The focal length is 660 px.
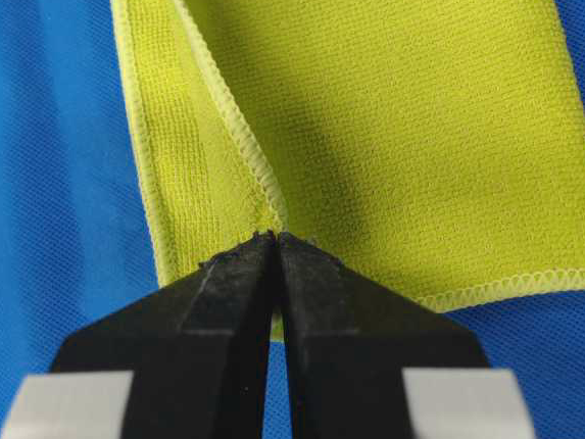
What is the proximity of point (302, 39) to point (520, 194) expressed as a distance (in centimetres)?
7.7

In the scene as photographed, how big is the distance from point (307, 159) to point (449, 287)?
5.4cm

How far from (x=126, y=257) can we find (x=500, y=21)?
0.134 meters

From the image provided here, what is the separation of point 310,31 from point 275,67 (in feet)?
0.050

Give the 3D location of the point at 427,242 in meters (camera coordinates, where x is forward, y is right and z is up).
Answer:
(0.189, 0.038, -0.007)

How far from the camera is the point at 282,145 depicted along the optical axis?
0.192 metres

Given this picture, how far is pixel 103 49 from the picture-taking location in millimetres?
216

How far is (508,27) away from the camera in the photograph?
19.4 centimetres

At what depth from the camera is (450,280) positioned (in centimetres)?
18.7

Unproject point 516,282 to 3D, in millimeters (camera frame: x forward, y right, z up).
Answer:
(186, 63, -18)

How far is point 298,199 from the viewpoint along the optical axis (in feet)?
0.623

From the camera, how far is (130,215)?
21.0 cm

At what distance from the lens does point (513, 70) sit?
0.634 feet

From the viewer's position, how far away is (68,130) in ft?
0.705

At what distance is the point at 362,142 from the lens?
0.630 feet

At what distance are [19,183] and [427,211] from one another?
0.425ft

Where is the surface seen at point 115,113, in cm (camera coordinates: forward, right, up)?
(21.4, -5.7, 3.4)

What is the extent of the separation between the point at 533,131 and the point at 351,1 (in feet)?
0.213
